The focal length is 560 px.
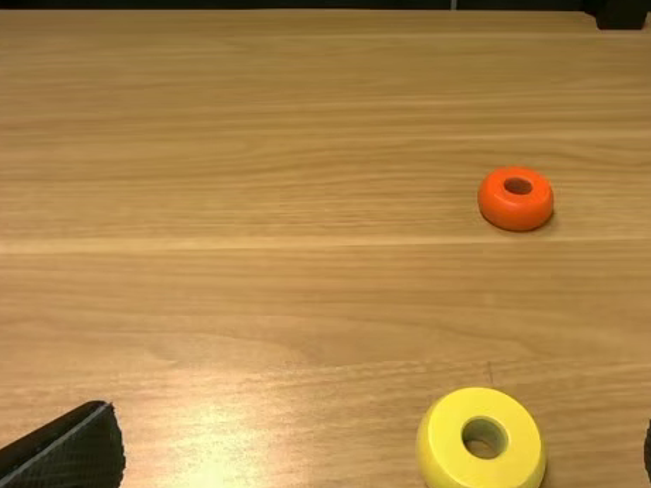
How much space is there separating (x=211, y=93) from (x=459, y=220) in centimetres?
23.4

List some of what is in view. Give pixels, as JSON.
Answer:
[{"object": "smaller orange ring", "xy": [518, 212]}]

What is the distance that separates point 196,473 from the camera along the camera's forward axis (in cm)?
21.9

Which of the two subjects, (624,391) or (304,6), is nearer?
(624,391)

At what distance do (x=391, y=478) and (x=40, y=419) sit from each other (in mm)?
148

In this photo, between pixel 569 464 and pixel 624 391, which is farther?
pixel 624 391

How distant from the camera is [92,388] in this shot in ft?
0.82

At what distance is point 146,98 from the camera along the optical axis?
44.4cm

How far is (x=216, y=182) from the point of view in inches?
14.12

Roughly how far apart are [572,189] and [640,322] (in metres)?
0.11

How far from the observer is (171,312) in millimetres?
281

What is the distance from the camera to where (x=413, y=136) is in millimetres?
390

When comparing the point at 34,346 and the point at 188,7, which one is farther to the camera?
the point at 188,7

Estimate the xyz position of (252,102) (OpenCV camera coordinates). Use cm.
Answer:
(-5.6, -11.0, 43.4)

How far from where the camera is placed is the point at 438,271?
0.958 ft

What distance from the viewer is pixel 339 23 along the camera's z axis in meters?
0.54

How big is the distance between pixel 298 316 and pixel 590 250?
167mm

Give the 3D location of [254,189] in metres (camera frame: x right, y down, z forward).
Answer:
(-0.043, -0.034, 0.351)
